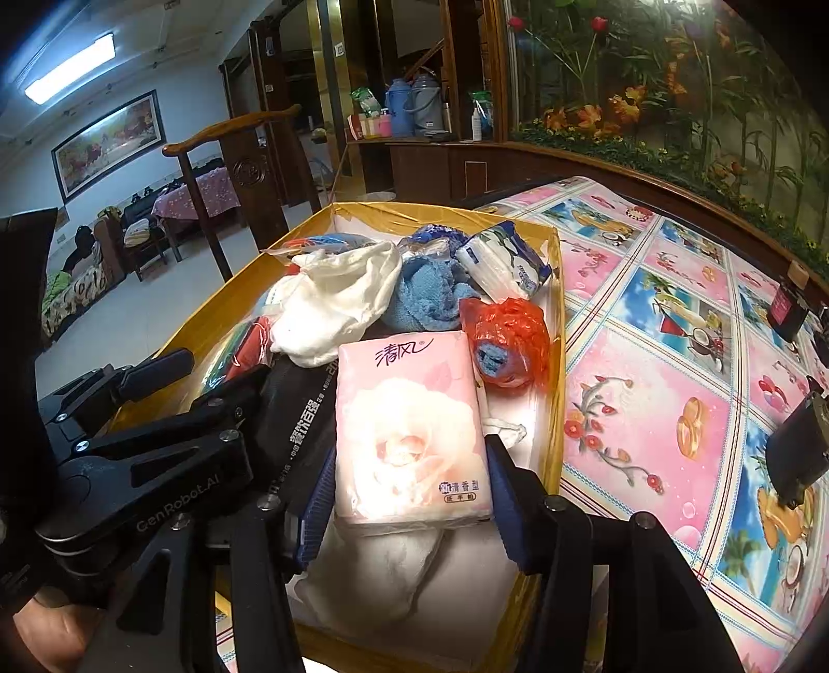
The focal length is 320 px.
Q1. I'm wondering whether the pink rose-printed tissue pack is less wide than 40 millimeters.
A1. No.

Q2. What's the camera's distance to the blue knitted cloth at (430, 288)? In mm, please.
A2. 169

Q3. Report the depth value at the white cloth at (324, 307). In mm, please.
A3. 156

